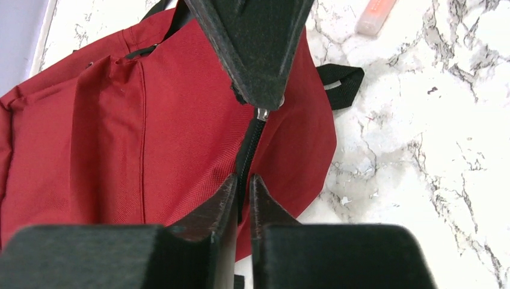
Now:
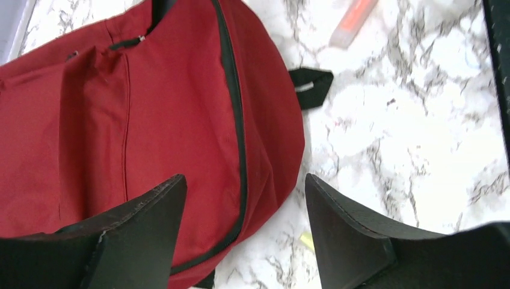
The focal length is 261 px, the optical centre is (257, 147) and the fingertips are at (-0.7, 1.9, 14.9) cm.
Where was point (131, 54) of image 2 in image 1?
[146, 62]
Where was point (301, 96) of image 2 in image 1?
[330, 94]
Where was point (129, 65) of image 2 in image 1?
[144, 73]
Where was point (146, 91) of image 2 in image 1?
[162, 99]
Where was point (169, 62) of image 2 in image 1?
[186, 67]
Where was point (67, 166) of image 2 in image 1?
[78, 180]
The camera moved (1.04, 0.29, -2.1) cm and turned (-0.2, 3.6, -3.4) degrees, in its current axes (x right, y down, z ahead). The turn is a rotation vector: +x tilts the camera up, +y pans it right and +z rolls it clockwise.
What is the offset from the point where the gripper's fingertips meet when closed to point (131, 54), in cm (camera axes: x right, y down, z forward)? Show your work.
In image 1: (146, 62)
Lens distortion: small
Without the rotation = (146, 62) rotated by (0.2, -3.6, 3.4) degrees = (131, 51)
Parallax in y = 51 - 54 = -3 px, too small to triangulate
Depth by eye ~ 31.2 cm
Right of the camera ~ -15.3 cm
Down from the camera ~ -11.2 cm
Offset = (right, down, depth) - fingertips = (-15.3, -11.2, 31.2) - (-0.7, 1.9, 14.9) = (-14.6, -13.1, 16.3) cm
Would closing now pinch that exact spot? no
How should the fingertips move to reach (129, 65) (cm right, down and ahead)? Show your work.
In image 1: (144, 73)
Lens distortion: small
Without the rotation = (144, 73) rotated by (0.2, -3.6, 3.4) degrees = (129, 63)
Parallax in y = 63 - 65 = -2 px, too small to triangulate
Depth by eye ~ 30.8 cm
Right of the camera ~ -15.3 cm
Down from the camera ~ -9.8 cm
Offset = (right, down, depth) - fingertips = (-15.3, -9.8, 30.8) - (-0.7, 1.9, 14.9) = (-14.6, -11.7, 15.9) cm
Would closing now pinch that exact spot? no
